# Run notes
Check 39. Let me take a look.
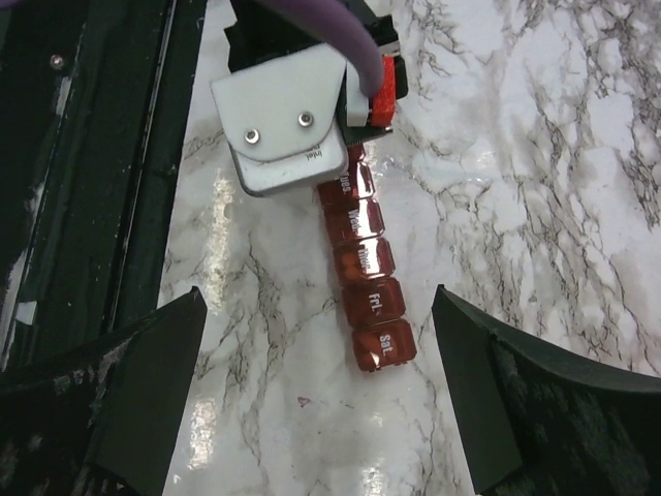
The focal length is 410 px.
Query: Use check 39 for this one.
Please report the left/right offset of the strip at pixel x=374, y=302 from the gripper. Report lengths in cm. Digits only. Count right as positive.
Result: +3.4
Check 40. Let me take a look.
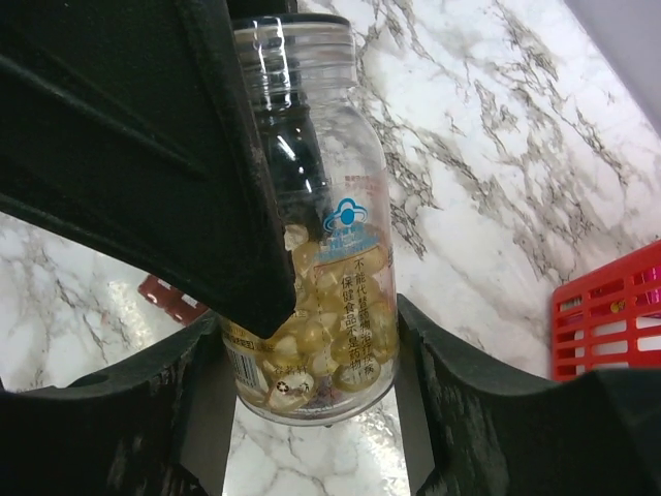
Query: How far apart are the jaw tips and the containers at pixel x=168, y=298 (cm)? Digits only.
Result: 23.3
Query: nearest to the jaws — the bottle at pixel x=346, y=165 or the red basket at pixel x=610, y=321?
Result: bottle
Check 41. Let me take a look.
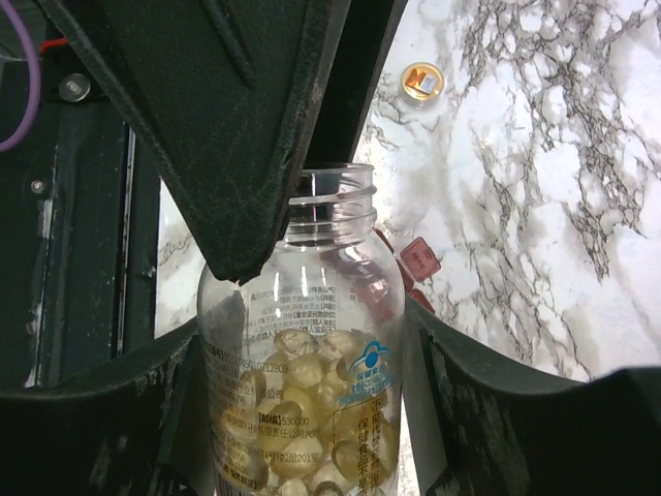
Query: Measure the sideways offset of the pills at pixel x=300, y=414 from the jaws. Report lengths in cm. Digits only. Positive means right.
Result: -0.2
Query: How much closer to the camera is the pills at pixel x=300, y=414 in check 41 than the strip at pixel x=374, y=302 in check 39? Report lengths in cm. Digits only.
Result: 17.4
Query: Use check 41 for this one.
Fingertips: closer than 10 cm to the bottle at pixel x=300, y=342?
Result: Yes
